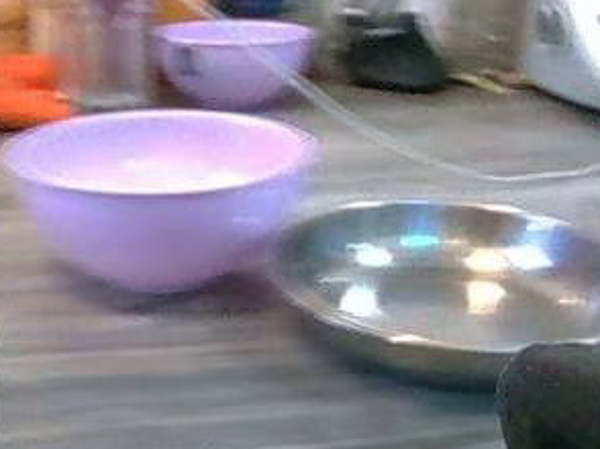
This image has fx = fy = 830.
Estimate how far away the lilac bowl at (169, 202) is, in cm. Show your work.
Actual size ≈ 12.1 cm
Endpoints: (23, 202), (294, 202)
Apparent size = 294 − 23 = 271 px
Depth = focal length × actual size ÷ apparent size = 830 × 12.1 ÷ 271 = 37.1 cm
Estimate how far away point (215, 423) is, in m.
0.300
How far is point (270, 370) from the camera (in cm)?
33.3
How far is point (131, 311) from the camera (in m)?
0.380
